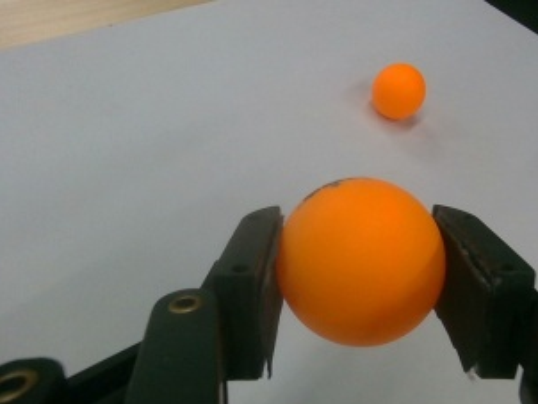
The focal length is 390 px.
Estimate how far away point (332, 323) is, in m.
0.075
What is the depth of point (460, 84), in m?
0.352
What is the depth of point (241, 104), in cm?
27.0
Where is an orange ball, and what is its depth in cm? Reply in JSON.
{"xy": [362, 246], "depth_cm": 6.6}
